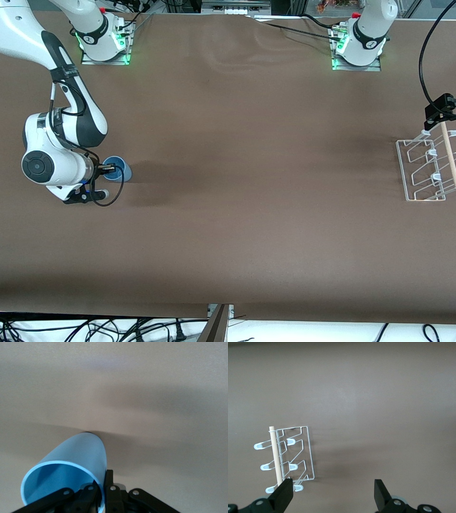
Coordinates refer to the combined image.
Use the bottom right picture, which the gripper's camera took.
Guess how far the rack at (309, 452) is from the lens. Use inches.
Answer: Maybe 22.8 in.
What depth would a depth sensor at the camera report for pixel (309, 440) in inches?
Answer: Around 22.6 in.
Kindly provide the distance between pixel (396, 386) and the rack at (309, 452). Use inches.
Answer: ~17.6 in
